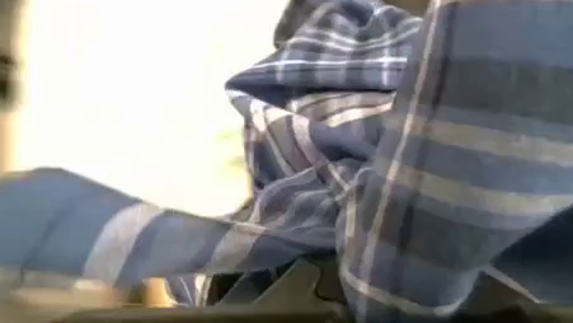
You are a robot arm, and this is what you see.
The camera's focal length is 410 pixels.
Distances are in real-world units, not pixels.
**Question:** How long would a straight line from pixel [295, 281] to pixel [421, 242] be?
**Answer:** 20 mm.

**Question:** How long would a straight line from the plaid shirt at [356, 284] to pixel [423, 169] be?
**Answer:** 20 mm.

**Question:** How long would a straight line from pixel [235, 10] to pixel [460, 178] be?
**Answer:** 501 mm.

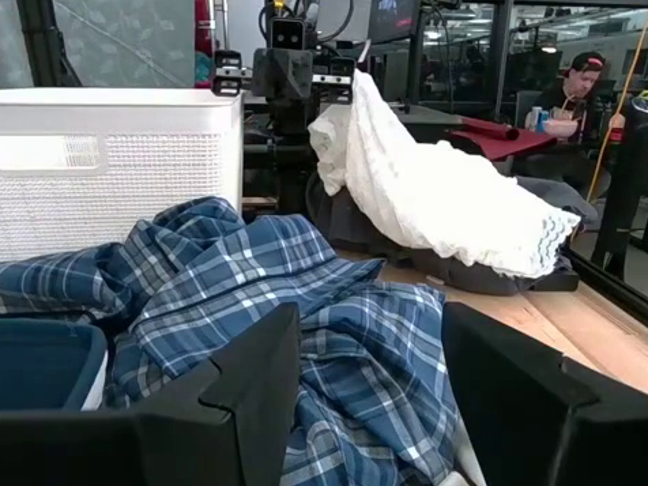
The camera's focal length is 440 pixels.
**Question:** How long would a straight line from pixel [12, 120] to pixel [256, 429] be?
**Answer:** 372 mm.

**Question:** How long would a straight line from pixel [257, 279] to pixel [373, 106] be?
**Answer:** 303 mm.

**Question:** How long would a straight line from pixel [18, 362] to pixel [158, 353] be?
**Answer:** 74 mm.

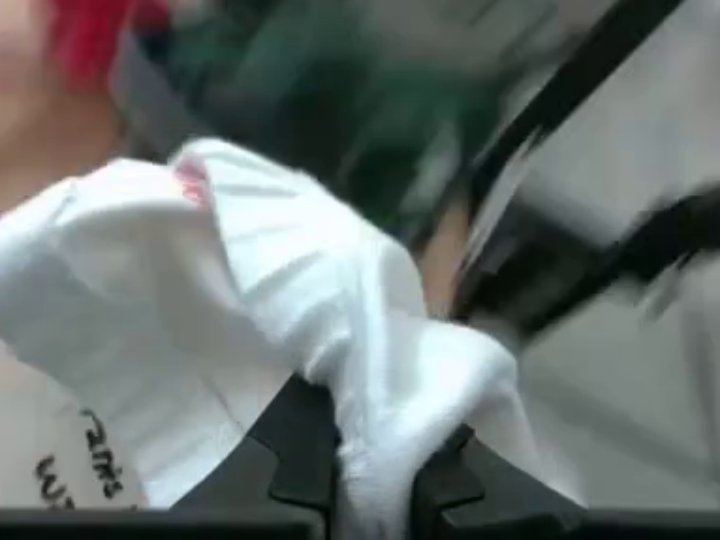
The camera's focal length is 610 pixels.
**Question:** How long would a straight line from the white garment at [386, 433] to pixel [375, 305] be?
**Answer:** 31 mm.

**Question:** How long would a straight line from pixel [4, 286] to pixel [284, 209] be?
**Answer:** 57 mm.

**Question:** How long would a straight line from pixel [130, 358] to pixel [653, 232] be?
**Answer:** 768 mm.

